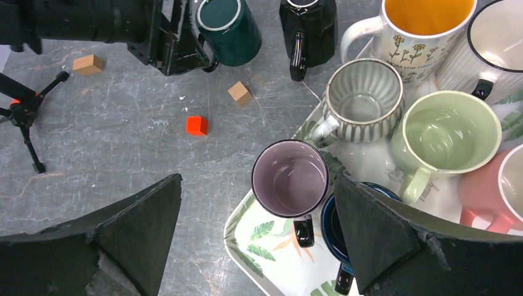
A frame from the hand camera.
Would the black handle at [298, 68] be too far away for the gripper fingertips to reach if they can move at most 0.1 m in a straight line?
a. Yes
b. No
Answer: a. Yes
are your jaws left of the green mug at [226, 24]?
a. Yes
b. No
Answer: b. No
